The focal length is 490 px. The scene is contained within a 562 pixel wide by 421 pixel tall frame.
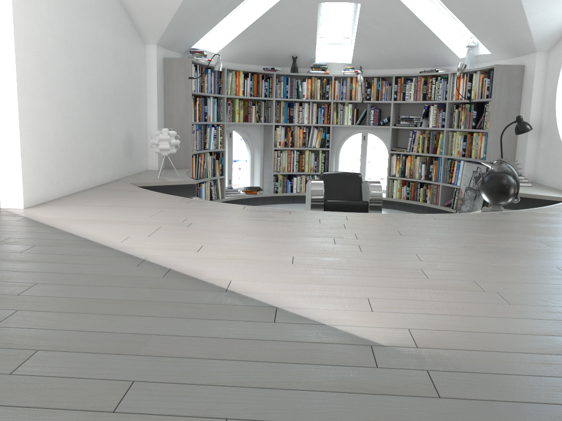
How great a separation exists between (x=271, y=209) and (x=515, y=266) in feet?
5.68

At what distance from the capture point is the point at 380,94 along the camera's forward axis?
749 centimetres

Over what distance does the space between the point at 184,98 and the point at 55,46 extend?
94.6 inches

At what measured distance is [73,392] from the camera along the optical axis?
1.16 meters

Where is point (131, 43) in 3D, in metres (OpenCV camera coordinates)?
(-1.61, -1.65, 5.25)

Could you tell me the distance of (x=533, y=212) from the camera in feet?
12.1

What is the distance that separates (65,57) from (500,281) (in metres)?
3.49

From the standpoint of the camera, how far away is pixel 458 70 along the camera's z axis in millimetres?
6187

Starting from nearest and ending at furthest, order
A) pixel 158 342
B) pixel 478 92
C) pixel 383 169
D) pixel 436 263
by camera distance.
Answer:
1. pixel 158 342
2. pixel 436 263
3. pixel 478 92
4. pixel 383 169

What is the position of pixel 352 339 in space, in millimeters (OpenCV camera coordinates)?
(217, 437, 1482)

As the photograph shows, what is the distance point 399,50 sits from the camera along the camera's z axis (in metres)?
7.21

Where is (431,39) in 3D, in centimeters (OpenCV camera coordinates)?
(208, -216, 671)

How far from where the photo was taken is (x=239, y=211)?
343 cm

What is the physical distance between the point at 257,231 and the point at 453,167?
15.2 ft

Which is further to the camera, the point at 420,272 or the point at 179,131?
the point at 179,131

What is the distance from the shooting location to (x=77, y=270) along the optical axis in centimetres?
206

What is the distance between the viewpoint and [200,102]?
6444mm

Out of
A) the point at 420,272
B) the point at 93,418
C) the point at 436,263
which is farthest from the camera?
the point at 436,263

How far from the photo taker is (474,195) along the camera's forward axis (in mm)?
6033

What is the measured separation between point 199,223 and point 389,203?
199 inches

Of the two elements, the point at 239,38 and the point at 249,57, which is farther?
the point at 249,57

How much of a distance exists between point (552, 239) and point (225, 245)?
190 centimetres

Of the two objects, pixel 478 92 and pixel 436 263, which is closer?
pixel 436 263
